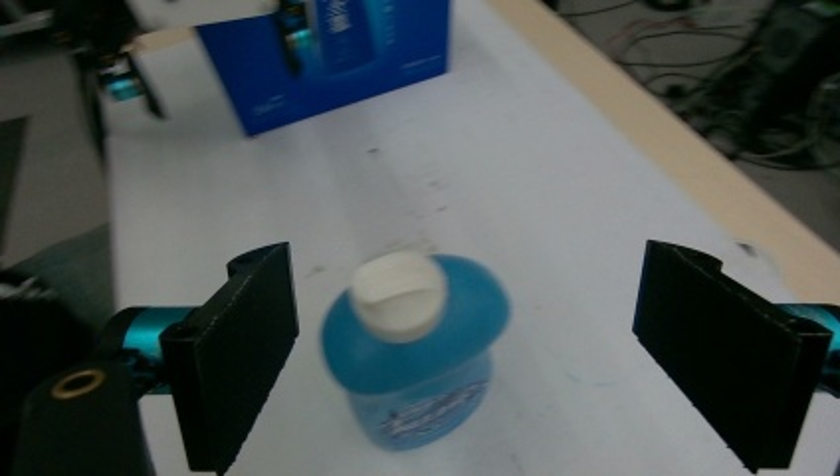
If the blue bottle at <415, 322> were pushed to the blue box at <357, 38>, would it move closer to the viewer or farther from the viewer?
Farther.
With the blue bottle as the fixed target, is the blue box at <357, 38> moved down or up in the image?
Down.
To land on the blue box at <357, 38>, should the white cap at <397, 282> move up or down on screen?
Up.
